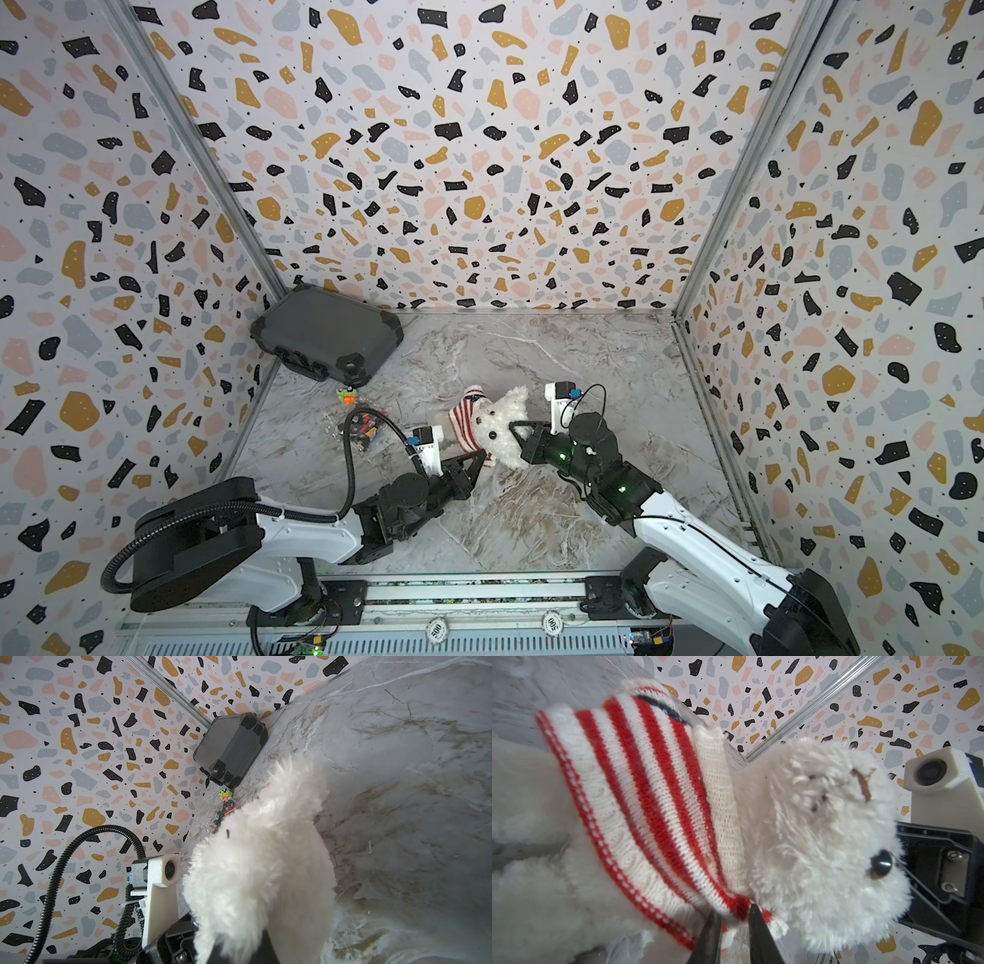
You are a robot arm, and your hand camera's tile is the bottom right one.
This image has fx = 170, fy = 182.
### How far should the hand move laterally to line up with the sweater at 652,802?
Left: 3.6 centimetres.

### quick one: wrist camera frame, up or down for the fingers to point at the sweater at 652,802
Up.

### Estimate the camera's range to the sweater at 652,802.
7.7 centimetres.

